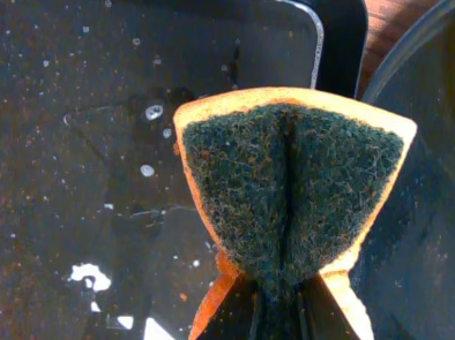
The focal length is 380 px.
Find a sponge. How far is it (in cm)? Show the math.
Pixel: (293, 151)
Edges: (186, 174), (359, 246)
Apparent size = √((359 - 186)² + (246 - 174)²) = 187 px
Real size ≈ 4.3 cm
Depth = focal length × real size / apparent size = 380 × 4.3 / 187 = 8.7 cm
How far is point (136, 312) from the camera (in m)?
0.202
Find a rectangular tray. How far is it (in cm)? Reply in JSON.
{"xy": [121, 27], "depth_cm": 18.5}
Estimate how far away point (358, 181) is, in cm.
8.2
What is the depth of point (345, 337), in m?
0.058
